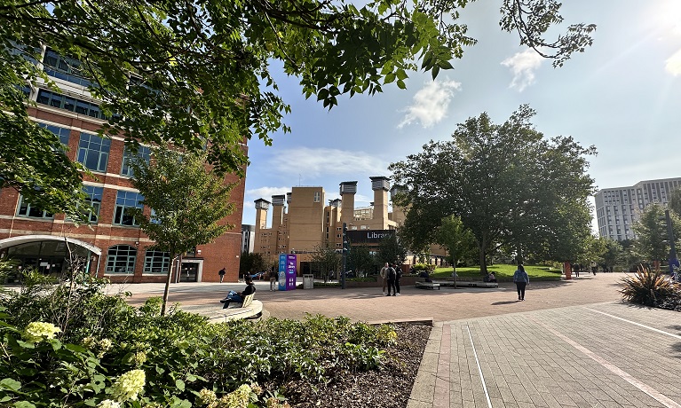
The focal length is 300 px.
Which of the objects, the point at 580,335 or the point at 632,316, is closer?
the point at 580,335

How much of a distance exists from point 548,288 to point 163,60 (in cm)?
2338

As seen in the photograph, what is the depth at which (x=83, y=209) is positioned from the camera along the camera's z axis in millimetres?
6062

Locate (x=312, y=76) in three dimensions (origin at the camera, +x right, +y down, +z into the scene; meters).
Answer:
(-0.37, -1.64, 3.87)

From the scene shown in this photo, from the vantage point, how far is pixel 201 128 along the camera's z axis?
451 cm

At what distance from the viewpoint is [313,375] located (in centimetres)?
367

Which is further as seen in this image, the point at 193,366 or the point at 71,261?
the point at 71,261

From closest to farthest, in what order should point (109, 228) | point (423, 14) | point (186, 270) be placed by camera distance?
1. point (423, 14)
2. point (109, 228)
3. point (186, 270)

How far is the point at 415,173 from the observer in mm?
31703

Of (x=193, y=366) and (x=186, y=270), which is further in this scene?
(x=186, y=270)

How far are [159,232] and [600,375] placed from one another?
33.2ft

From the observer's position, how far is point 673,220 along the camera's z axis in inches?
1262

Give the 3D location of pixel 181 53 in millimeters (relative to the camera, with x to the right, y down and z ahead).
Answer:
(-1896, -1795, 3578)

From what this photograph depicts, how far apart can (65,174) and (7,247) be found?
27012 mm

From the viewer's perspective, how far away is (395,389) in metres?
3.68

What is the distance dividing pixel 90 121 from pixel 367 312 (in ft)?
98.6

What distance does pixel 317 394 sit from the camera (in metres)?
3.40

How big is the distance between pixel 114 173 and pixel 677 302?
1423 inches

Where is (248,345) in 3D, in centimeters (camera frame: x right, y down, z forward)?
(-119, 182, 385)

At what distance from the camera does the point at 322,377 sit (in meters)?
3.63

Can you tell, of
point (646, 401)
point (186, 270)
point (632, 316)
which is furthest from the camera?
point (186, 270)

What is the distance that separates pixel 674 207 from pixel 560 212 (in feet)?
144

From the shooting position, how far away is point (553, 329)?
7207 millimetres
